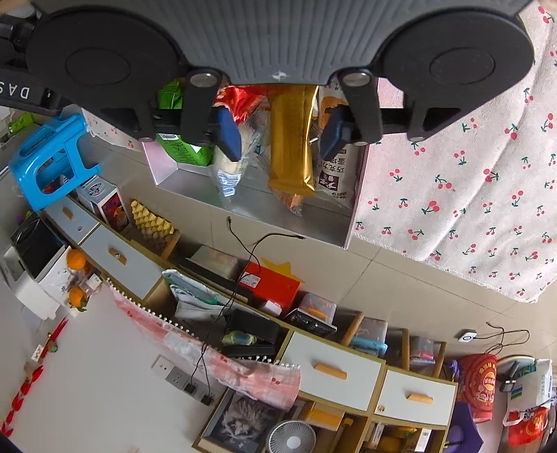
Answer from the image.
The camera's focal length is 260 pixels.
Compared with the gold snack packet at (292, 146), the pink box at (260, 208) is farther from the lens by 0.09 meters.
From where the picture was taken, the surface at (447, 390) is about 0.70 meters away.
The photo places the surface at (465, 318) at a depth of 0.75 meters.
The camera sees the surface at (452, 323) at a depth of 0.79 meters.
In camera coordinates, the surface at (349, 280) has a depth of 0.87 meters.
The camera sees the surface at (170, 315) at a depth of 1.01 meters.
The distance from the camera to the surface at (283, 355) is 0.80 meters.
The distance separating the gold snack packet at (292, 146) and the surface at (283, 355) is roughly 0.81 meters.
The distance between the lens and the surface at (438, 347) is 0.89 meters.
